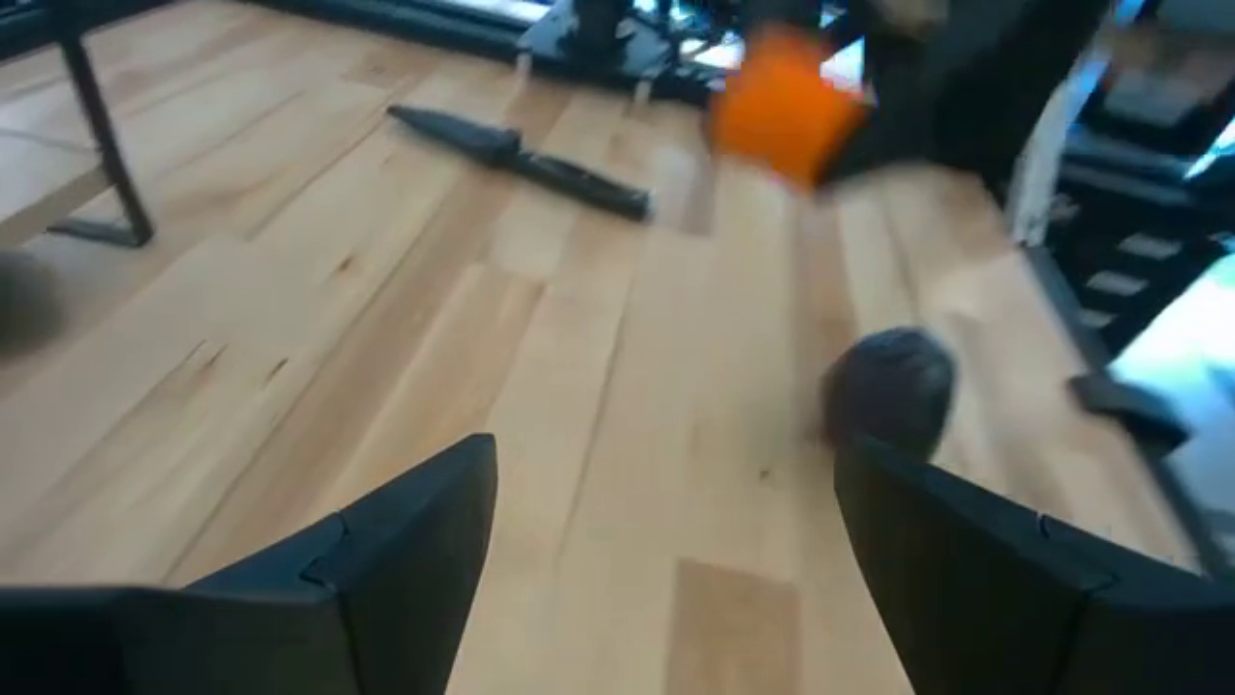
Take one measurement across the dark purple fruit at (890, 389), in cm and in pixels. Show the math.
Real span ≈ 5.1 cm
Edge pixels: (825, 380), (952, 399)
Span in pixels = √((952 - 825)² + (399 - 380)²) = 128 px
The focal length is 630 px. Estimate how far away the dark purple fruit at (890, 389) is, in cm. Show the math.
Depth = focal length · real span / span in pixels = 630 · 5.1 / 128 = 25.1 cm
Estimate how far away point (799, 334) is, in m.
0.346
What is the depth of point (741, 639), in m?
0.217
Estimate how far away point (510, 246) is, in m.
0.360
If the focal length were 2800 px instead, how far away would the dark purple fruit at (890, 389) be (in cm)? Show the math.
Depth = focal length · real span / span in pixels = 2800 · 5.1 / 128 = 111.6 cm
